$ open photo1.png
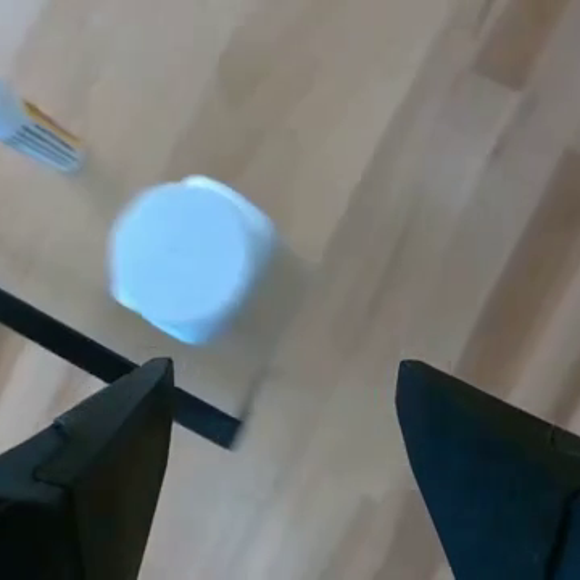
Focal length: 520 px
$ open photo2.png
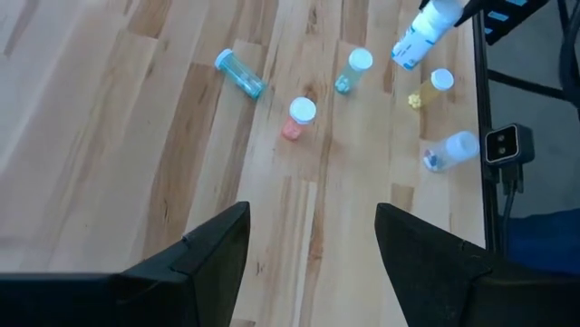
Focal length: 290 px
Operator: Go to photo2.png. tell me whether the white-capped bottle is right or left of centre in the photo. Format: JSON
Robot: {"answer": "right"}
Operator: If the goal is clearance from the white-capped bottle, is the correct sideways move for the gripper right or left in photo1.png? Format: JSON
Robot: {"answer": "right"}
